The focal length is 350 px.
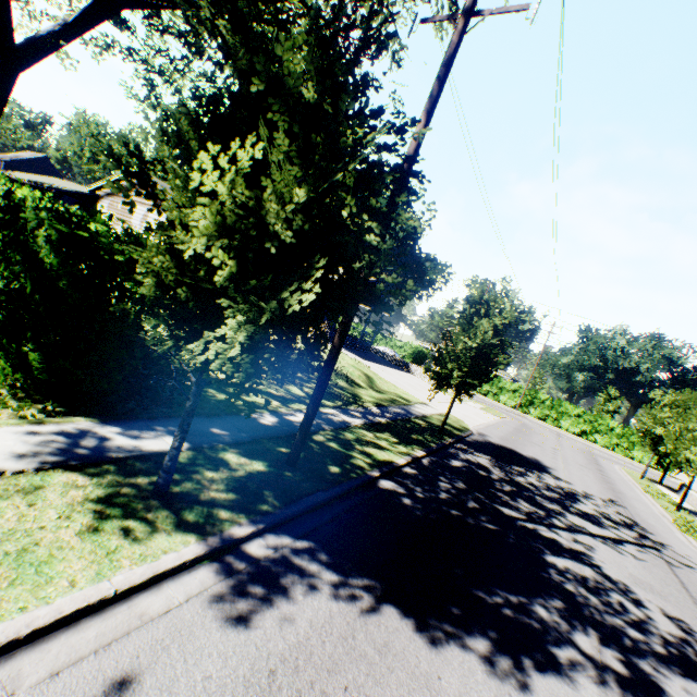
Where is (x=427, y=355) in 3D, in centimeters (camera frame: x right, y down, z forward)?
(332, 30, 1463)

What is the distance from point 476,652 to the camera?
4246 millimetres

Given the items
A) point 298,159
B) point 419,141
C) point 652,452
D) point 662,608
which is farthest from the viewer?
point 652,452

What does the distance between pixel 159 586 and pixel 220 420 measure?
4.30 m

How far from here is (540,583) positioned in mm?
6371

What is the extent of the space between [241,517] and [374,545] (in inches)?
86.5

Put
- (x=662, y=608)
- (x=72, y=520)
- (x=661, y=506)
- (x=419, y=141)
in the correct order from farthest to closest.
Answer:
(x=661, y=506) > (x=662, y=608) > (x=419, y=141) > (x=72, y=520)

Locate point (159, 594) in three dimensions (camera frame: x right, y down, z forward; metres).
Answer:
(-1.88, 2.44, 3.47)

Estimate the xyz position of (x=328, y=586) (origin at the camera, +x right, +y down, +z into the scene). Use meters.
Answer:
(-0.25, 3.00, 4.39)

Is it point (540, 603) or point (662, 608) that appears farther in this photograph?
point (662, 608)

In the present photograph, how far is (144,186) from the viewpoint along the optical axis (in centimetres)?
397

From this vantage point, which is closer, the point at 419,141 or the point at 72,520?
the point at 72,520

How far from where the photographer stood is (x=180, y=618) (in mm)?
3314

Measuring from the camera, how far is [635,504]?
650 inches

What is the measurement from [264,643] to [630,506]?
1861 cm

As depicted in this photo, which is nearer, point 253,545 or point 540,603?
point 253,545

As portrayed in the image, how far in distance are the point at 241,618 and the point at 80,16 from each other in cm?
1198

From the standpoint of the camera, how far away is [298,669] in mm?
3266

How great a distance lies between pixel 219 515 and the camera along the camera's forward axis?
15.5 feet

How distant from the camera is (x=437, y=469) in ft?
34.1

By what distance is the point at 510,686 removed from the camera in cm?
396

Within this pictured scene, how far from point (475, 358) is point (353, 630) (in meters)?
11.3

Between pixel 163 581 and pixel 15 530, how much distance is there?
1491 millimetres
